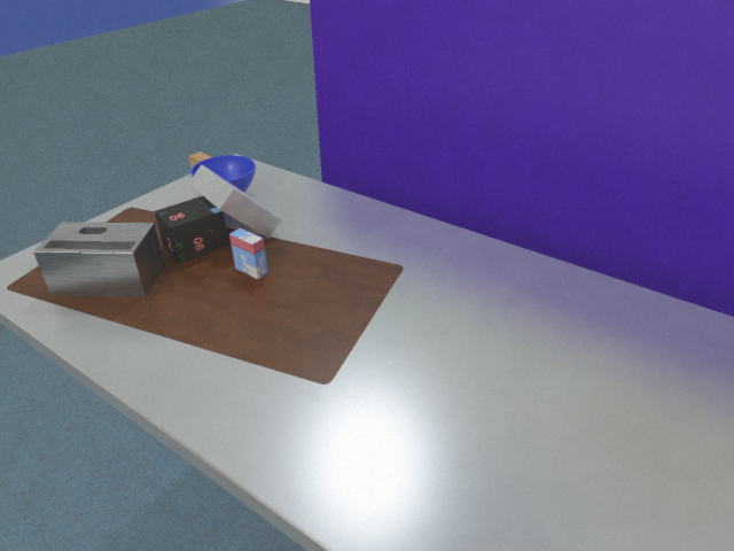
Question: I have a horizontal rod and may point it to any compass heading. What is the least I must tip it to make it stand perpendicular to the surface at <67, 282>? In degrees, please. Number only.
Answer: 0

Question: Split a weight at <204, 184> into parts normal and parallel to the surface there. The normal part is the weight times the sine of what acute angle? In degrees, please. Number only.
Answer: 48

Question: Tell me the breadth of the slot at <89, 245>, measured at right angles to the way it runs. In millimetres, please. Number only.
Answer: 20

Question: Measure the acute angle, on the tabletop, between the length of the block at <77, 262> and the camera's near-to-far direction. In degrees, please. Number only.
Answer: 86

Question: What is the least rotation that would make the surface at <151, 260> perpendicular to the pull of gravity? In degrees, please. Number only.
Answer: 90

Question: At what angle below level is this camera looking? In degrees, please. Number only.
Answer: 35

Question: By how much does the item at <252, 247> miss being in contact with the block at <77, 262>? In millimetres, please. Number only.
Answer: 106

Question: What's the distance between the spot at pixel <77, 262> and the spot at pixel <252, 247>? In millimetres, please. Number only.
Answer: 227

